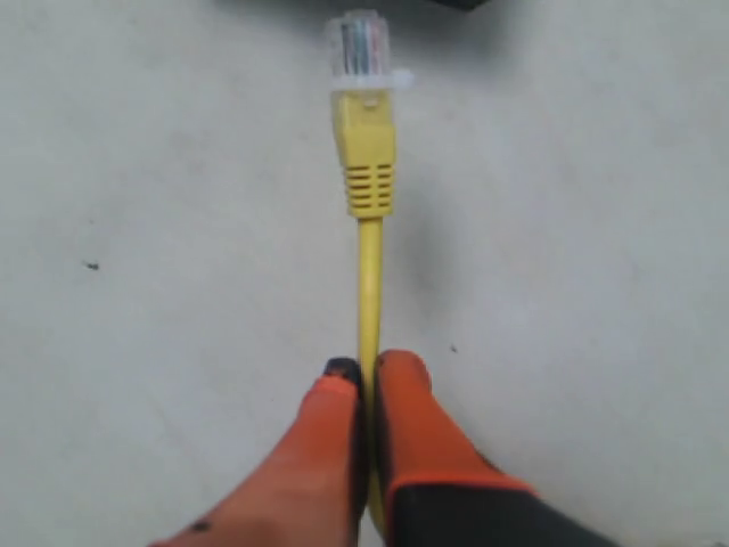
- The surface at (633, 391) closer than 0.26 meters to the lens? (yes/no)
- Yes
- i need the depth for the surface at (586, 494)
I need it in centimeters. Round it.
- ~19 centimeters
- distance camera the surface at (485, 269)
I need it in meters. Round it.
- ~0.17 meters
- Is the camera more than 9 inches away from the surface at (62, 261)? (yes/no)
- No
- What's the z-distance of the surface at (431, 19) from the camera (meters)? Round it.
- ~0.15 meters
